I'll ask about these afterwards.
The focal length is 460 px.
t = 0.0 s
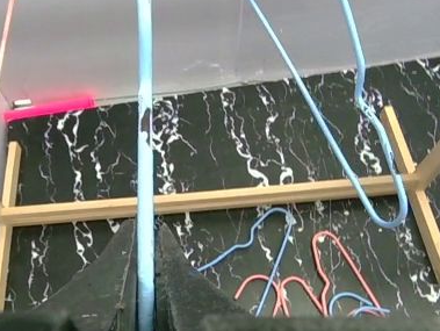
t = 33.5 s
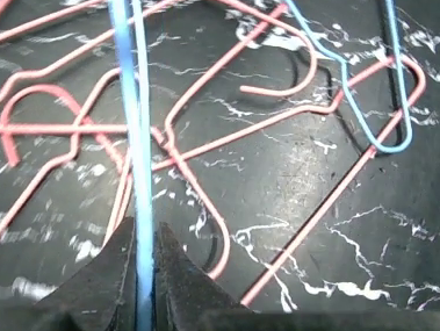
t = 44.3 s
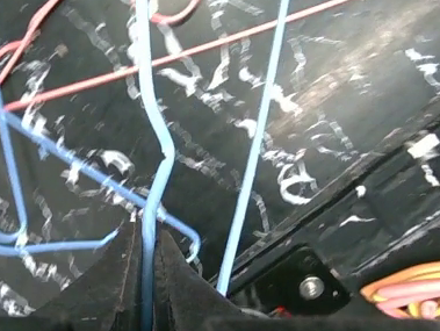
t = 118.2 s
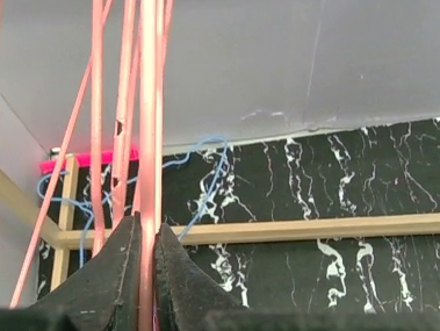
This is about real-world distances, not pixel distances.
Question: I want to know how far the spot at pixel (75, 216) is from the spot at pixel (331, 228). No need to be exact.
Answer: Close to 0.35 m.

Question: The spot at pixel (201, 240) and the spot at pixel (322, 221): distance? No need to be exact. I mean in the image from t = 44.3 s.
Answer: approx 0.11 m

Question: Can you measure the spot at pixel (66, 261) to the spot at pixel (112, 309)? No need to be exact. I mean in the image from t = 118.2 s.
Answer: 0.57 m

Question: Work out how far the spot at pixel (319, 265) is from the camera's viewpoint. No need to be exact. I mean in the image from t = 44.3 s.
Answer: About 0.41 m.

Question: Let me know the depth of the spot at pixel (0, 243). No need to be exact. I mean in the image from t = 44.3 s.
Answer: It's 0.39 m away.

